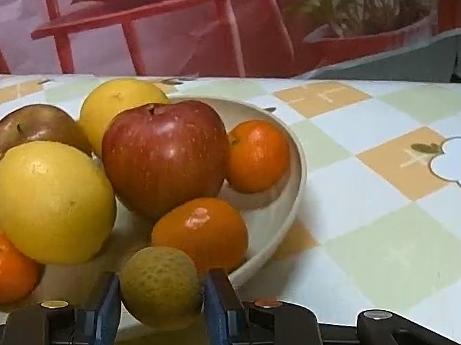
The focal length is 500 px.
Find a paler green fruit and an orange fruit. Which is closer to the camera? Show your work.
Paler green fruit: at (160, 281), depth: about 14.2 cm
Orange fruit: at (257, 166), depth: about 24.6 cm
Comparison: 14.2 < 24.6
Answer: paler green fruit
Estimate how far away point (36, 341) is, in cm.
8.5
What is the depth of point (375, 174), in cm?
25.5
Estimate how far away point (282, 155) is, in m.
0.25
